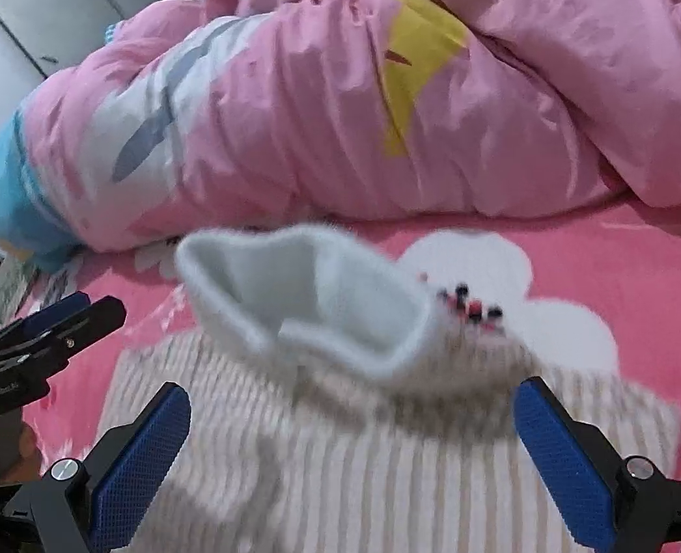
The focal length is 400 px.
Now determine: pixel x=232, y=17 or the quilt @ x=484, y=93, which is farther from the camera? pixel x=232, y=17
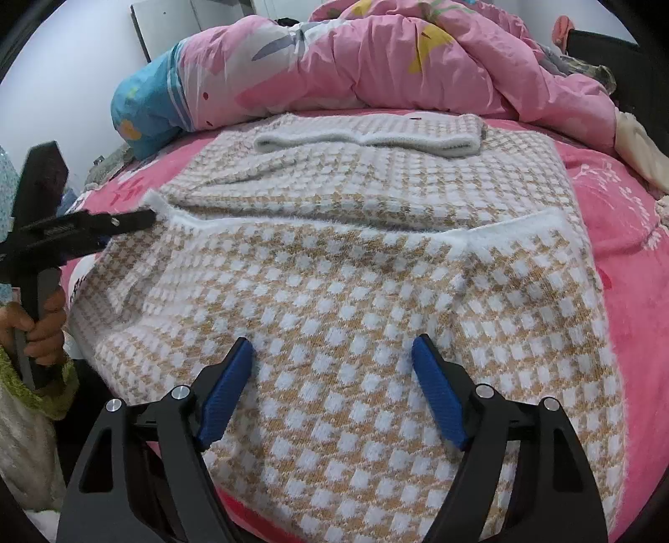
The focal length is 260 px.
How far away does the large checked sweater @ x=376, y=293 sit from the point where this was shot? 13.0 cm
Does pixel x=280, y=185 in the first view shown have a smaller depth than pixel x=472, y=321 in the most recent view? no
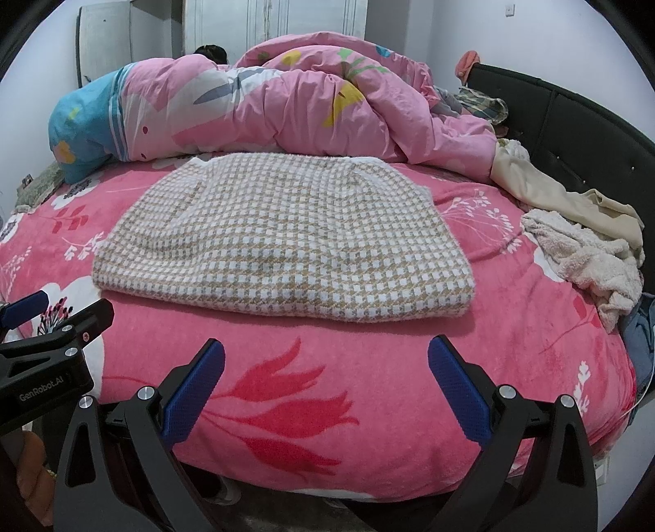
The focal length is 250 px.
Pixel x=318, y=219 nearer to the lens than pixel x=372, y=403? no
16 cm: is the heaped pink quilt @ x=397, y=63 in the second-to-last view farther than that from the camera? yes
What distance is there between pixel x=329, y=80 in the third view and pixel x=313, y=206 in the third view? 36.9 cm
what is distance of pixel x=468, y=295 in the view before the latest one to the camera 11.7 cm
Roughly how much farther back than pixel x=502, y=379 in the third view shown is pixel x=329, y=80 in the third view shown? 24.6 cm
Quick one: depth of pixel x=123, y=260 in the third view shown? 25.2 cm
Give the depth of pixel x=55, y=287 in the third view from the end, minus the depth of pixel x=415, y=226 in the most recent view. 44.8 cm
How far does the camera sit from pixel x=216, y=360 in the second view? 11.7 cm
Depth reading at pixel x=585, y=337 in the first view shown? 22.3 cm
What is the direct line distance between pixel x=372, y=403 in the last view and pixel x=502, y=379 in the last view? 14.4 cm
